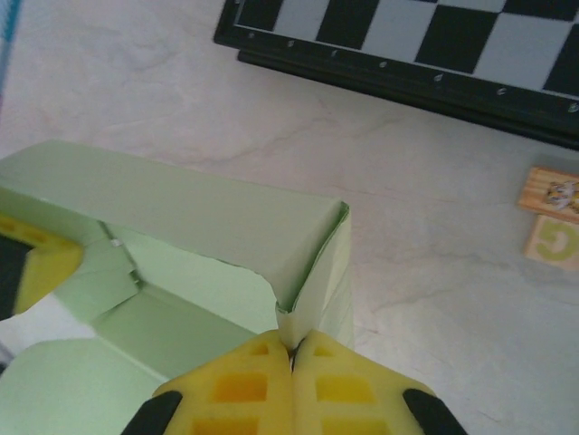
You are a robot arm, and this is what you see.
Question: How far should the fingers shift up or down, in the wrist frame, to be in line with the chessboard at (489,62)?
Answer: Up by 6.2 cm

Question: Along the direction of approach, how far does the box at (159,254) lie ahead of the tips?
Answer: 10.5 cm

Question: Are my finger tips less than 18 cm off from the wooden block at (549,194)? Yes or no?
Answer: No

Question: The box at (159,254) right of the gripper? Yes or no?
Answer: No

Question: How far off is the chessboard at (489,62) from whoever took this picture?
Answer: 22.5 cm

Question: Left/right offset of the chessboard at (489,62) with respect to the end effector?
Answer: Right by 12.8 cm

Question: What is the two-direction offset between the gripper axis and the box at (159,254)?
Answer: Left by 7.4 cm, down by 3.5 cm

